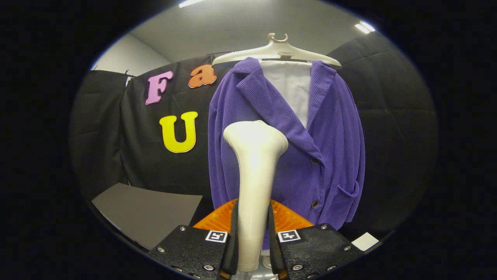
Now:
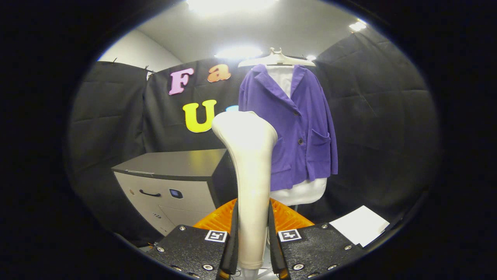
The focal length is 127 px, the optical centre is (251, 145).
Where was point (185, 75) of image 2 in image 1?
[163, 80]
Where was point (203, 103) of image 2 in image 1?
[182, 116]
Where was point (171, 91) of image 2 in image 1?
[147, 101]
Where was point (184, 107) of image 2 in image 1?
[160, 121]
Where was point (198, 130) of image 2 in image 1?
[178, 151]
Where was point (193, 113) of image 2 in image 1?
[170, 129]
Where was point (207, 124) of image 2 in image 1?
[187, 143]
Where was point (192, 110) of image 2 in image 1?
[170, 125]
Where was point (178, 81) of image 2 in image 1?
[155, 87]
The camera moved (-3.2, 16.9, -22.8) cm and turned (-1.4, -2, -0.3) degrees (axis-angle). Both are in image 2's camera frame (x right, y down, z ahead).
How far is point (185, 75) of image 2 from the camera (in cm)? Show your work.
In image 1: (163, 80)
Lens distortion: too large to triangulate
Depth ≈ 96.5 cm
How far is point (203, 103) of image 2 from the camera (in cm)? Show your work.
In image 1: (182, 116)
Lens distortion: too large to triangulate
Depth ≈ 103.3 cm
